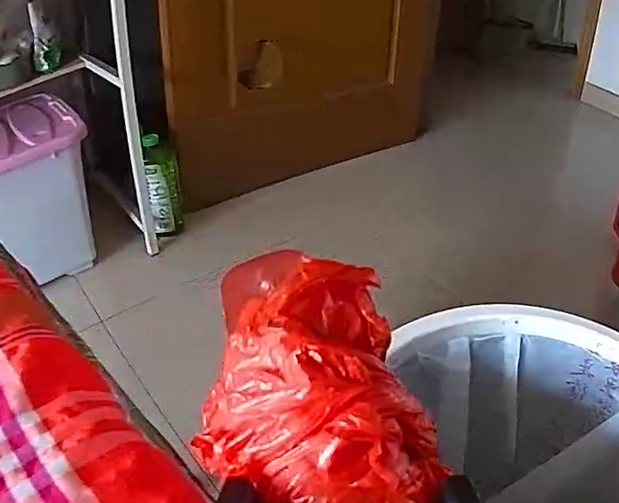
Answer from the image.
Tell me how far into the scene the spot at column 486, row 223 sits, measured from the camera. Round it.
Answer:
About 133 centimeters
how far is it the spot at column 486, row 223 to the spot at column 533, row 40
Round it.
Answer:
About 225 centimeters
camera-to-spot at column 428, row 282 minus camera-to-spot at column 267, row 315? Round it.
Answer:
About 100 centimeters
What's the camera depth reading for the spot at column 218, row 253? Round it.
Answer:
About 118 centimeters
What depth would a depth sensor at the camera report for the spot at column 533, row 40? Round it.
Answer:
About 299 centimeters
What is the depth value of the spot at column 216, row 241? Round it.
Answer:
About 122 centimeters
Compute the depth of the spot at column 247, row 309 in camera coordinates. Round it.
Answer:
About 13 centimeters
What distance is there between the spot at column 428, row 282 and the spot at column 247, row 309? Round it.
Answer:
About 103 centimeters
